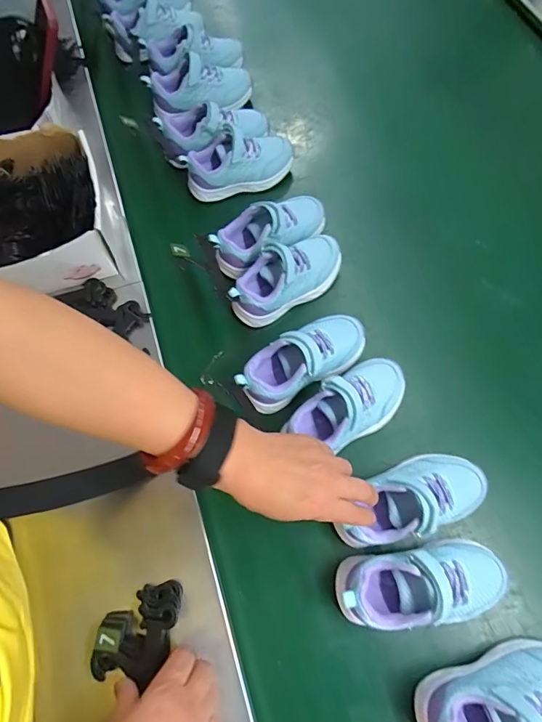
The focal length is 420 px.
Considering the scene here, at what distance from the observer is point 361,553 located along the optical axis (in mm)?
441

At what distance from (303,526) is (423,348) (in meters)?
0.569

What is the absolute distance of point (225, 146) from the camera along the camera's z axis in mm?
601

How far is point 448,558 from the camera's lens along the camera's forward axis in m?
0.401

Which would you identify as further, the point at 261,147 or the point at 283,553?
the point at 261,147

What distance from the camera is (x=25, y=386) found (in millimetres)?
244

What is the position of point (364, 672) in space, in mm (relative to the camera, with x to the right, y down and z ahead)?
(92, 308, 413)

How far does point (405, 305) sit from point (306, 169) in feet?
1.214

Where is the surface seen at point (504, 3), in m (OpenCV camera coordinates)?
(0.703, -1.075, 1.259)

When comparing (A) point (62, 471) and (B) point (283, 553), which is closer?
(A) point (62, 471)

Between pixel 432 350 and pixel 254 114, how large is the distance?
22.90 inches

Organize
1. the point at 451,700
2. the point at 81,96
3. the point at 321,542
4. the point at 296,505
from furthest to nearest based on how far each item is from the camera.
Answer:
the point at 81,96, the point at 321,542, the point at 451,700, the point at 296,505

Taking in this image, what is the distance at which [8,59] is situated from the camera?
636 millimetres

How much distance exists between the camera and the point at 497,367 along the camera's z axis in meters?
0.898

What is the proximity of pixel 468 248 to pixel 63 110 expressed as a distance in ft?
2.470

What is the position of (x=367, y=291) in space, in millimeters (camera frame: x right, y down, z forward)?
(197, -141, 852)

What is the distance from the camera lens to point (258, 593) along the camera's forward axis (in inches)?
17.82

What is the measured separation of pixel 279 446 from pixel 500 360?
741 mm

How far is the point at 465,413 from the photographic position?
914 mm

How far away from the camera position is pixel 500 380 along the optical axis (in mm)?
901

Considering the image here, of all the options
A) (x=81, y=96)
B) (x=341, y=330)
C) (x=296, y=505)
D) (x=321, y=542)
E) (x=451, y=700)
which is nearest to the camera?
(x=296, y=505)

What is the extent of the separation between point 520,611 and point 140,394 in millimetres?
436
